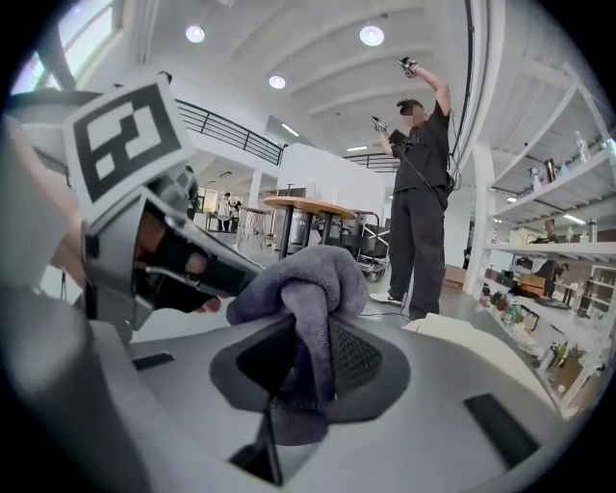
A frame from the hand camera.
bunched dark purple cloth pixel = x=300, y=288
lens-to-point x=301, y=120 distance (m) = 5.202
